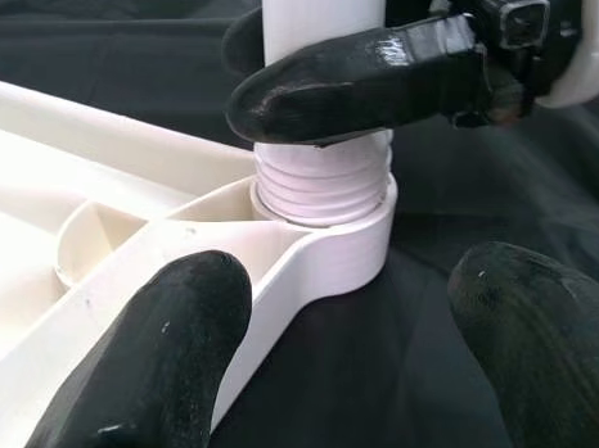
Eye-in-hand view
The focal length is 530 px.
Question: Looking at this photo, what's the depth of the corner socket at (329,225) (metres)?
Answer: 0.170 m.

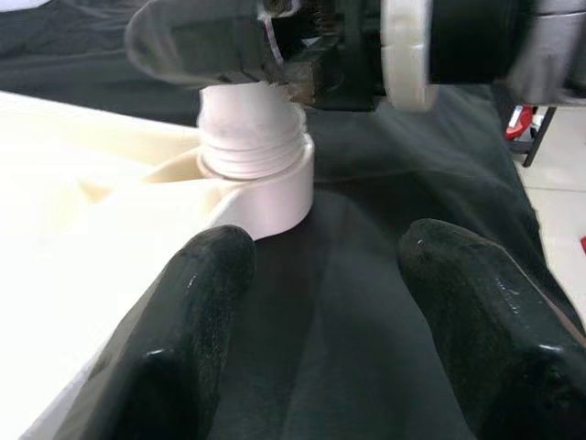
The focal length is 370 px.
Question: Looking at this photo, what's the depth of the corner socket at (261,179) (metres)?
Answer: 0.155 m.

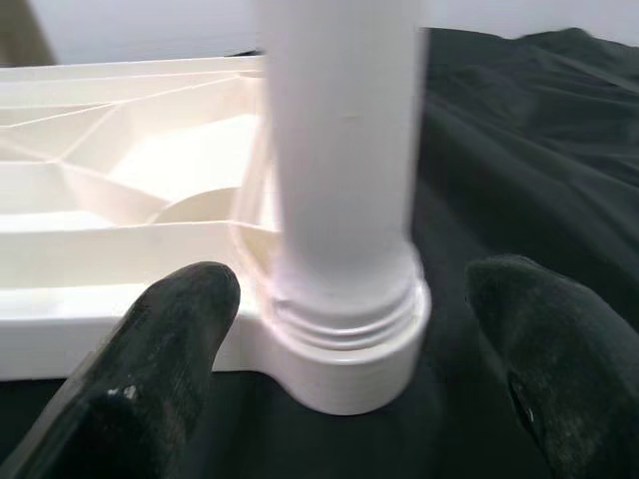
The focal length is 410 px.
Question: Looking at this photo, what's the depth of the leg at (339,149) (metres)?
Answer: 0.084 m.

